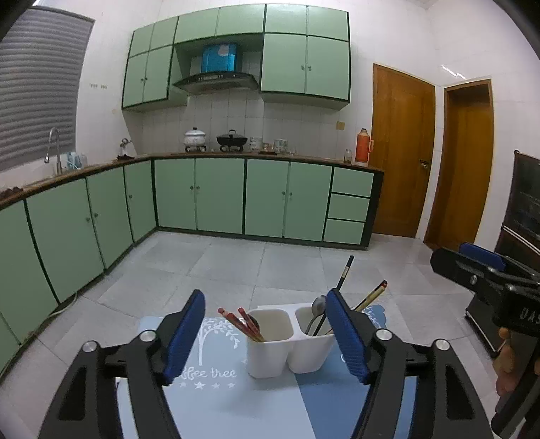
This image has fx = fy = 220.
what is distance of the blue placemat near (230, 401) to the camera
Maybe 25.9cm.
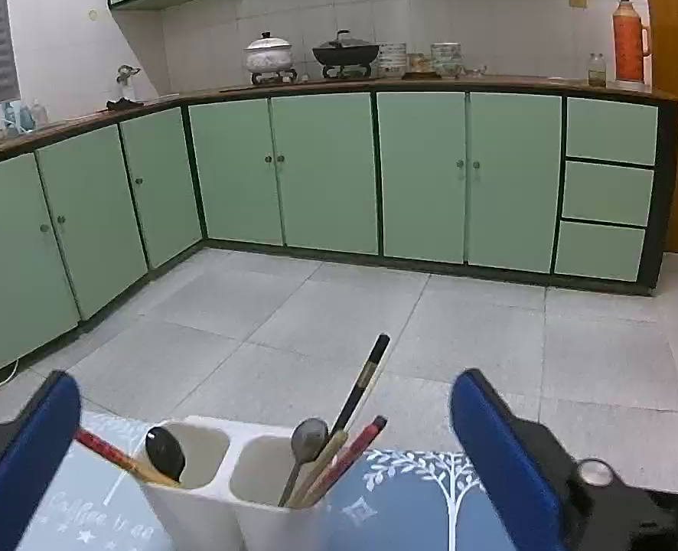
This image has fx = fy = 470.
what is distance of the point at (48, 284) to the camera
Maybe 145.2cm.
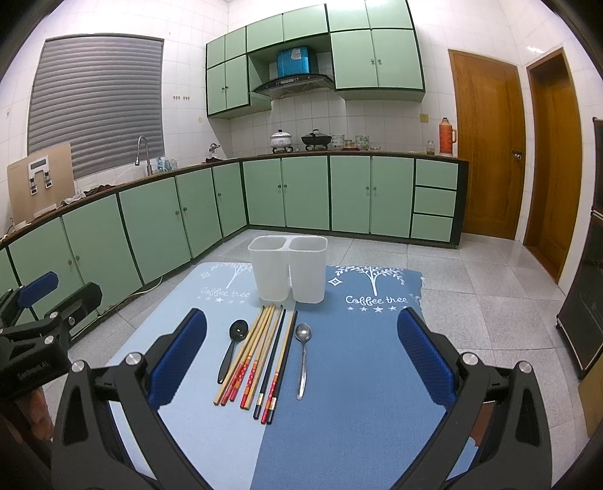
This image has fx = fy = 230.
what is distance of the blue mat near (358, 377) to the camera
Maybe 29.4cm.
